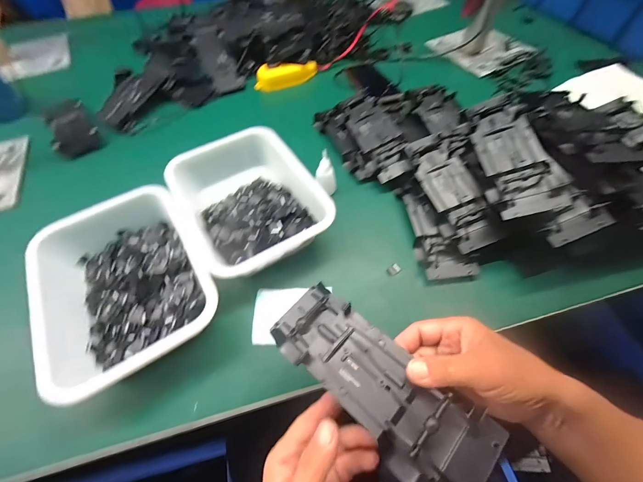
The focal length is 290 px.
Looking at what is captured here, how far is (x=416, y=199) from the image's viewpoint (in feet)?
1.479

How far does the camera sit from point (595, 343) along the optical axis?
828 mm

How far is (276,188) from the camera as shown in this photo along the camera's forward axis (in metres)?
0.489

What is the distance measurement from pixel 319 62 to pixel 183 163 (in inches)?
18.27

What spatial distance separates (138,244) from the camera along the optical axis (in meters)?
0.419

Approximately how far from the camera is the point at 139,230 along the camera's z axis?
0.449 m

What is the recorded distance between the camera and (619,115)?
45.1cm

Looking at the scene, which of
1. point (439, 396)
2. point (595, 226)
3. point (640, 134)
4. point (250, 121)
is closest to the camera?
point (439, 396)

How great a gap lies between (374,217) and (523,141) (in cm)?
22.3

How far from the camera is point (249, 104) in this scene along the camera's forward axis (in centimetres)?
66.3

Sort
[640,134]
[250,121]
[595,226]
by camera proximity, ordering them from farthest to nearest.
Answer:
[250,121]
[640,134]
[595,226]

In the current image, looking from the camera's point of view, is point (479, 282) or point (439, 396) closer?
point (439, 396)

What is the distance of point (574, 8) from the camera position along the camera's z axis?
0.797 meters

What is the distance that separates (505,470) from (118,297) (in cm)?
83.5

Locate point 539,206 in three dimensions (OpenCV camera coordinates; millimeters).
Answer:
(266, -42, 351)

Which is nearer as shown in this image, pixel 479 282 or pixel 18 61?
pixel 479 282

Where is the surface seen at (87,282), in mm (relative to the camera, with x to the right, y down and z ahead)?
(-335, 59, 413)

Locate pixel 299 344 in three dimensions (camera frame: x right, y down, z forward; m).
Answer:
(-0.021, 0.096, 0.266)

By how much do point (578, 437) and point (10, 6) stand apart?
268.4 cm

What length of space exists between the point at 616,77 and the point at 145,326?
1.042 meters

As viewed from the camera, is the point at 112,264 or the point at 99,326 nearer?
the point at 99,326

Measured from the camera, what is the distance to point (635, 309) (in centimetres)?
84.2

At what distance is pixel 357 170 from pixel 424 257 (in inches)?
7.82
